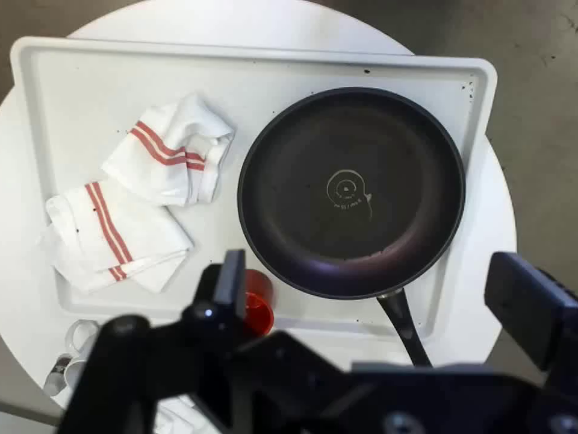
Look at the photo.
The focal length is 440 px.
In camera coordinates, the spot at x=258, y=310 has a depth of 0.709 m.
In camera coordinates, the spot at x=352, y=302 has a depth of 0.739 m.
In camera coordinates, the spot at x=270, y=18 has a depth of 0.579 m.
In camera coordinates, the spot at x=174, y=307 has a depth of 0.763 m.
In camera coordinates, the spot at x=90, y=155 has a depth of 0.660 m.
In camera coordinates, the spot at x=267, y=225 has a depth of 0.671 m.
